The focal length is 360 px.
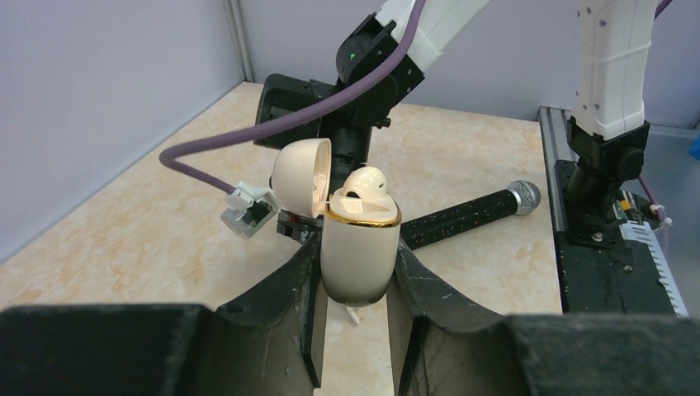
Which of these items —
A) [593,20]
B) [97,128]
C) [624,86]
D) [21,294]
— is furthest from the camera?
[97,128]

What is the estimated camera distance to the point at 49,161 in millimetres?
535

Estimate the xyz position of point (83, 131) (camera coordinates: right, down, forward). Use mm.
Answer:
(-443, -108, 575)

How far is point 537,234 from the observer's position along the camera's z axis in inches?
19.90

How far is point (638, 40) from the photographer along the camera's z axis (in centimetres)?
36.3

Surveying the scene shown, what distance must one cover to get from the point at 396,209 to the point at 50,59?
0.645 metres

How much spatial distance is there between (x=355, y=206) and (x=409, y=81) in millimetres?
256

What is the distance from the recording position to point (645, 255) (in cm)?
46.4

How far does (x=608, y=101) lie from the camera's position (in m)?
0.404

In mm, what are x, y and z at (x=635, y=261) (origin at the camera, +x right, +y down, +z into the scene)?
(362, 83, 457)

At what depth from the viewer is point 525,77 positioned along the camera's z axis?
759mm

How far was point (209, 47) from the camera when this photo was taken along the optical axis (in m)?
0.813

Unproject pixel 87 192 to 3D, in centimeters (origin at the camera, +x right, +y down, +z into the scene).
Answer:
(-45.0, -0.9, 59.3)

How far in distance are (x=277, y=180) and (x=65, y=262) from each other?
536 millimetres

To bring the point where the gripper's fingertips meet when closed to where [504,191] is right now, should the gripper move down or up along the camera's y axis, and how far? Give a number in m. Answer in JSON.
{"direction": "up", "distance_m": 0.028}

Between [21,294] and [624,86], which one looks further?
[21,294]

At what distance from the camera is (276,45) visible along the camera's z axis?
888 mm

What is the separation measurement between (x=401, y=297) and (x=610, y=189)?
533 mm

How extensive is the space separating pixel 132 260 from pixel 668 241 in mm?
734

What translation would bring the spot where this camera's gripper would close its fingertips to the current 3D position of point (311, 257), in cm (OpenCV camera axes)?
(-1.4, 0.0, -3.7)

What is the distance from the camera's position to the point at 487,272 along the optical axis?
0.456 meters

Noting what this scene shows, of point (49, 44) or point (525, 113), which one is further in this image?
point (525, 113)

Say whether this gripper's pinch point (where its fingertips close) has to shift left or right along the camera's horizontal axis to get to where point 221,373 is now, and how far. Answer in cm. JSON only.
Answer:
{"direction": "left", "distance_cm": 1.6}

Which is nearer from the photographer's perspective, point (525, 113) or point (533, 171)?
point (533, 171)

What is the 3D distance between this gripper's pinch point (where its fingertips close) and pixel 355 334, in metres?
0.279

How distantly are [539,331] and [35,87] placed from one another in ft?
2.252

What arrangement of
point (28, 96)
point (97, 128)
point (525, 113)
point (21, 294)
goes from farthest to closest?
point (525, 113) > point (97, 128) > point (28, 96) > point (21, 294)
